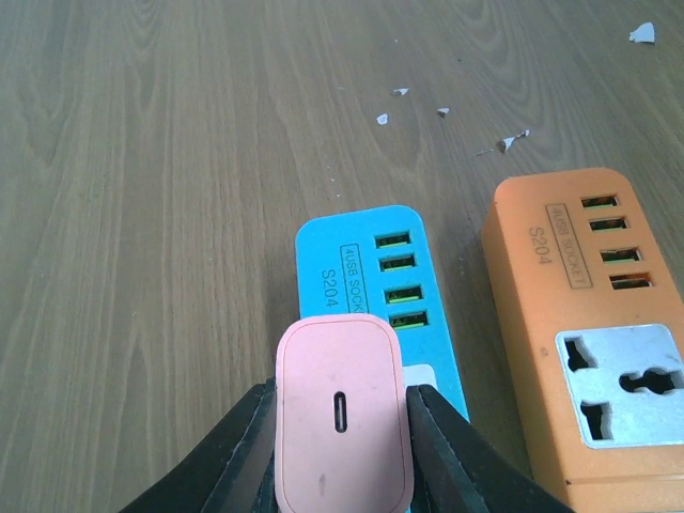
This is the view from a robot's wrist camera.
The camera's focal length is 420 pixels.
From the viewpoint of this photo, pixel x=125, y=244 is 207mm away.
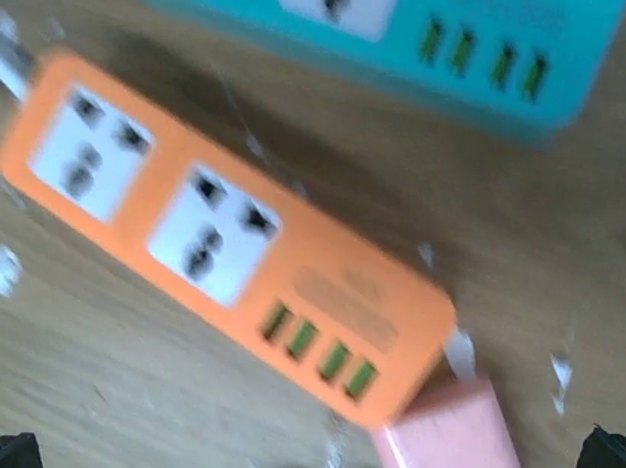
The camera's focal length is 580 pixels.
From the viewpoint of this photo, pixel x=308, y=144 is 210mm away.
